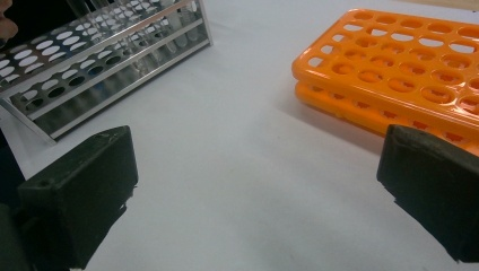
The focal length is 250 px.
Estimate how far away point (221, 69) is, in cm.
31.5
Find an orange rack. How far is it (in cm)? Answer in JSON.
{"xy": [386, 71], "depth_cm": 19.0}
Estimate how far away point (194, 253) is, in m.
0.17
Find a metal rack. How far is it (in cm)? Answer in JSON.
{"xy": [133, 32], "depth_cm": 27.8}
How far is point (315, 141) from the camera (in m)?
0.22
